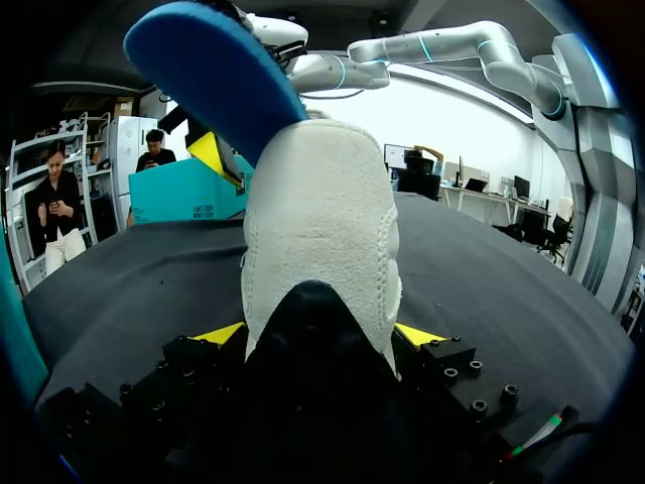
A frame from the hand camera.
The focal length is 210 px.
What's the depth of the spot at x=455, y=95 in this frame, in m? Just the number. 2.368
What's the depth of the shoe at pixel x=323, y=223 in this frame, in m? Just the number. 0.068
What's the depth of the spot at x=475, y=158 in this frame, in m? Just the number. 2.732
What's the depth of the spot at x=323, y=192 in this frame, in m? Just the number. 0.068
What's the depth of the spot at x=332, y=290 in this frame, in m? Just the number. 0.067
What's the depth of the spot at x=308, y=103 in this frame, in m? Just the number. 2.659
